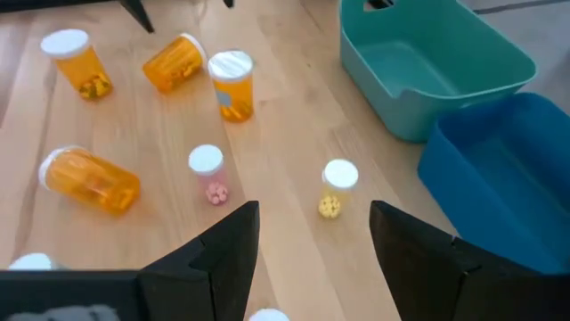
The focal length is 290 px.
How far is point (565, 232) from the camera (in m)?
0.26
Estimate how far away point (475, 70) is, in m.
0.34
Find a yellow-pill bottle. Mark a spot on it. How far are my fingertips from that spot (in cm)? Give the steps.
Where the fingertips would meet: at (313, 211), depth ≈ 10.9 cm
Yellow-pill bottle: at (66, 45), depth ≈ 29.6 cm
Ahead = object depth - fingertip depth = 29.6 - 10.9 = 18.7 cm
Right of the fingertips ≈ -24.0 cm
Down from the fingertips ≈ -14.0 cm
Straight-line distance = √(ahead² + right² + down²) = √(18.7² + (-24.0)² + (-14.0)²) = 33.5 cm
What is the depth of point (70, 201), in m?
0.27
